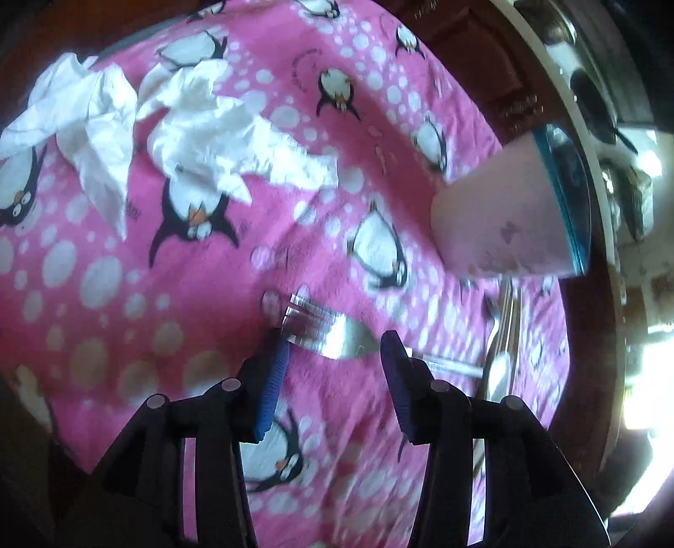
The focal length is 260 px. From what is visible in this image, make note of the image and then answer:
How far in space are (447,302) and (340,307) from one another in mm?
108

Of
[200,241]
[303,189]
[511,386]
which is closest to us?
[200,241]

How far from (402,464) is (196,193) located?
208mm

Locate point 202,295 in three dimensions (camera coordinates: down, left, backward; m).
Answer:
(0.008, 0.055, -0.100)

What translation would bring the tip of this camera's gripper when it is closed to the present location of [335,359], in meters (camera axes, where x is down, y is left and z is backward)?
(0.009, -0.001, -0.001)

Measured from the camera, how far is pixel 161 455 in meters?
0.04

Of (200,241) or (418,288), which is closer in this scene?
(200,241)

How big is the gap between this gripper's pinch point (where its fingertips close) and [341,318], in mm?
14

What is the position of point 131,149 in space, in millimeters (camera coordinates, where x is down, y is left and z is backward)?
(-48, 77, -67)

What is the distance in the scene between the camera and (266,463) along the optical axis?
0.10 metres

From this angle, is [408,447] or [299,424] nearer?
[299,424]

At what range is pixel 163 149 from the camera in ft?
0.27

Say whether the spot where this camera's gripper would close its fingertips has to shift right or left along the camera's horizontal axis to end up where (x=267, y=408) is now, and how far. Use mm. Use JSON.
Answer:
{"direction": "left", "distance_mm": 21}

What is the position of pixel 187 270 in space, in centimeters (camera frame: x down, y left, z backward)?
(-0.2, 6.2, -9.7)

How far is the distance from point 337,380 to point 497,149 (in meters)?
0.30

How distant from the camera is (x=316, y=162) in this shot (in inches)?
4.85

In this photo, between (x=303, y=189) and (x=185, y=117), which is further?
(x=303, y=189)

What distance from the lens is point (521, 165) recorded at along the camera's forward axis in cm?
12.6

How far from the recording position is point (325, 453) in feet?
0.38

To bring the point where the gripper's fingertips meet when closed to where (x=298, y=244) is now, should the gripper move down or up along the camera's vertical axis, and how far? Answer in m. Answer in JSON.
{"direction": "up", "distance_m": 0.050}

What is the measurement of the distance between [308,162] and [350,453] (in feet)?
0.53

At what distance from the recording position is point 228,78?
0.389 feet

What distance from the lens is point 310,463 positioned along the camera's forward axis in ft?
0.36

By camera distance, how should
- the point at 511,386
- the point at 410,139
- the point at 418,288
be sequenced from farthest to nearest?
the point at 511,386 → the point at 410,139 → the point at 418,288

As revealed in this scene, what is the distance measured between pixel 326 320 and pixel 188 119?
0.385 ft

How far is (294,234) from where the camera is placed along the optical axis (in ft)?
0.43

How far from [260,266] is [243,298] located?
0.02 metres
